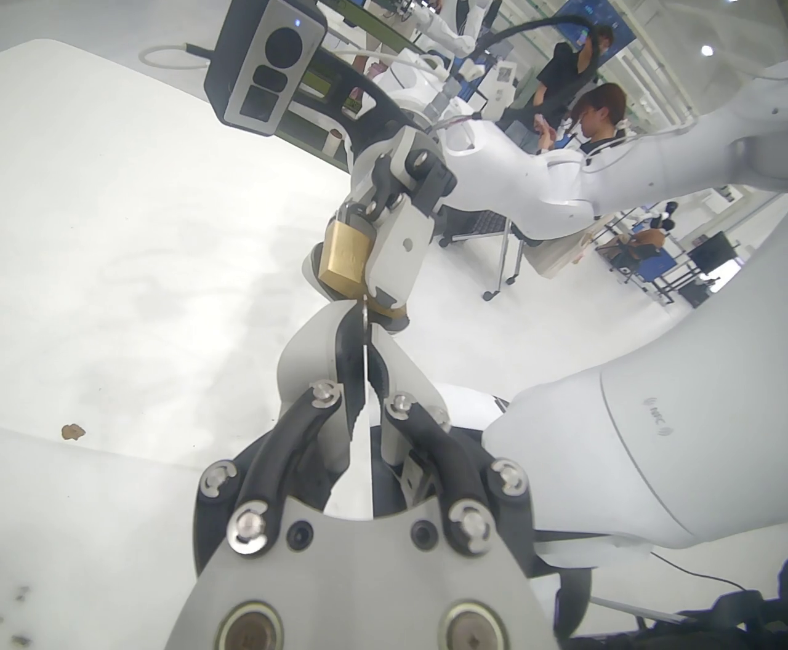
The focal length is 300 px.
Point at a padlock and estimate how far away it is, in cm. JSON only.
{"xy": [346, 255], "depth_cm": 12.5}
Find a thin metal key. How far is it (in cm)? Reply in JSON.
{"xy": [365, 315], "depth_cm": 12.7}
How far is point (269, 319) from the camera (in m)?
0.327
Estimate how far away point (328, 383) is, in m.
0.094
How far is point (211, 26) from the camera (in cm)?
234.1
